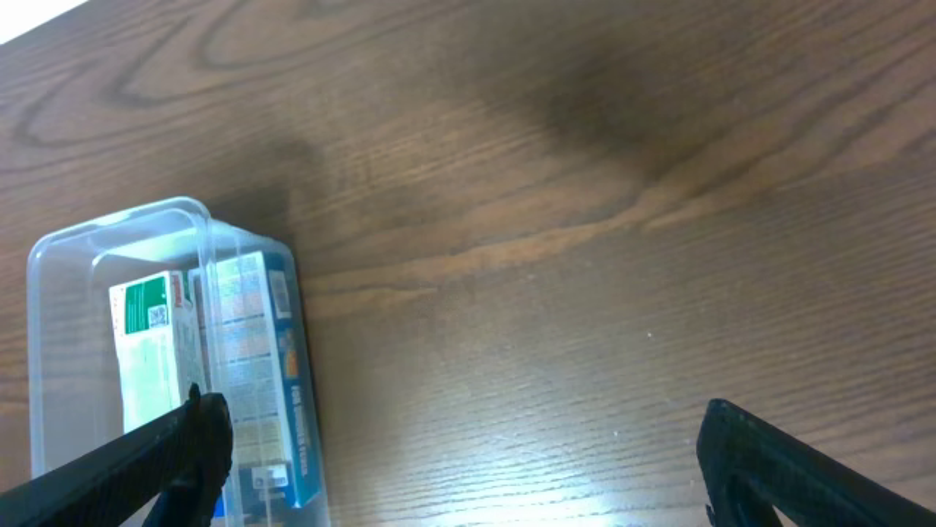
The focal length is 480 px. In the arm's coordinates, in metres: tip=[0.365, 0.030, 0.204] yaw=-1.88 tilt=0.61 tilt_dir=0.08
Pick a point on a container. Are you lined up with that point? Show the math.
Container: at (125, 232)
Where the gripper would land if it went straight down: (551, 360)
Offset right in the picture ≈ -0.245 m
Offset up in the picture ≈ 0.074 m
Picture right, in the arm's axes = (cos(yaw), sin(yaw)) = (cos(-1.88), sin(-1.88)) = (-0.304, -0.953)
Picture up, in the arm's axes = (-sin(yaw), cos(yaw)) = (0.953, -0.304)
Move = offset right * picture right + offset up * picture up = -0.245 * (-0.304, -0.953) + 0.074 * (0.953, -0.304) = (0.145, 0.211) m
New position = tip + move = (0.365, 0.030) + (0.145, 0.211) = (0.510, 0.241) m
Distance to move = sqrt(0.145^2 + 0.211^2) = 0.256 m
Lined up (within 0.02 m)? 0.256 >= 0.02, so no
